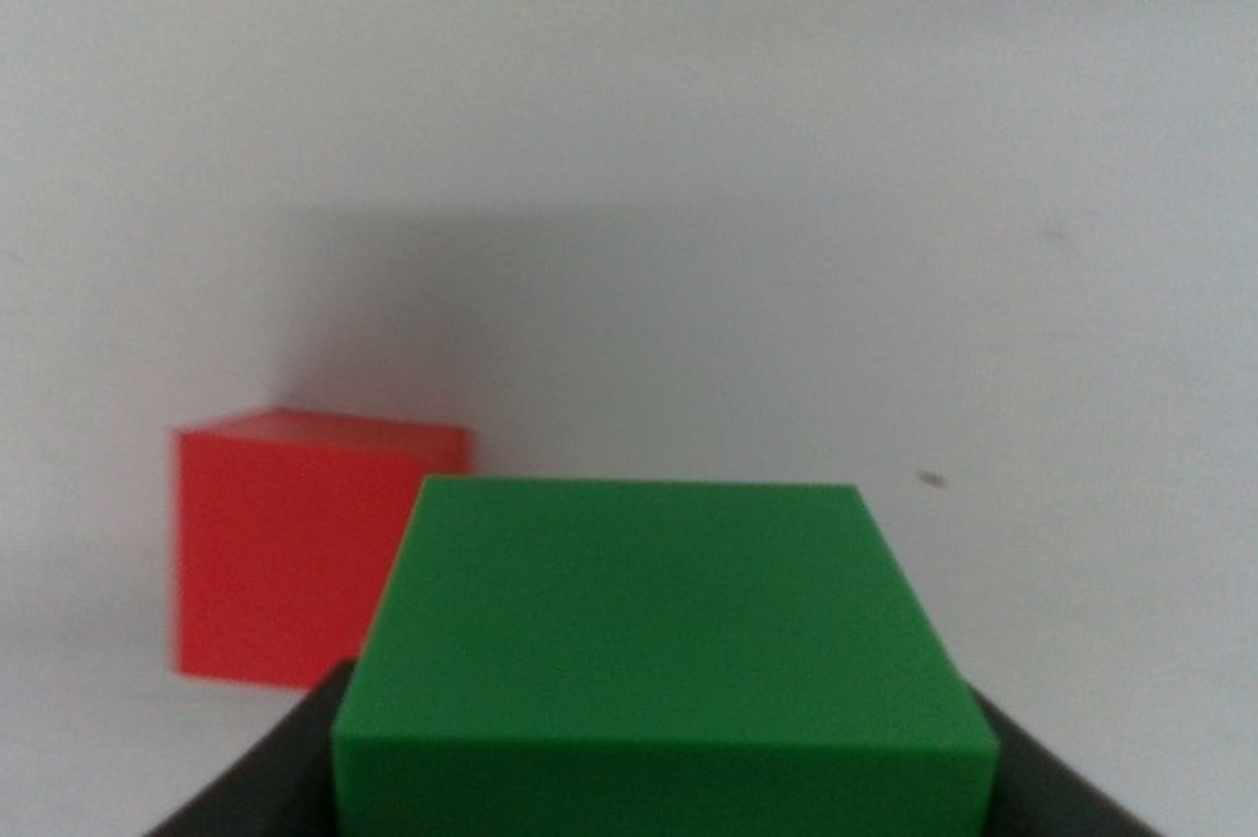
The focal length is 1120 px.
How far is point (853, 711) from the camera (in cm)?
9.4
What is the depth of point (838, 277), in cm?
24.9
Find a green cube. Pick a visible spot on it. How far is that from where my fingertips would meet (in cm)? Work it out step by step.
Where the fingertips would meet: at (628, 758), depth ≈ 11.9 cm
Green cube: at (661, 713), depth ≈ 9.0 cm
Forward = object depth − fingertip depth = 9.0 − 11.9 = -2.9 cm
Right of the fingertips ≈ 0.1 cm
Down from the fingertips ≈ -1.1 cm
Straight-line distance = √(forward² + right² + down²) = √((-2.9)² + 0.1² + (-1.1)²) = 3.1 cm
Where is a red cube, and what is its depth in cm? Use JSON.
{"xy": [295, 482], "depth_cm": 21.6}
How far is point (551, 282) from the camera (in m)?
0.256
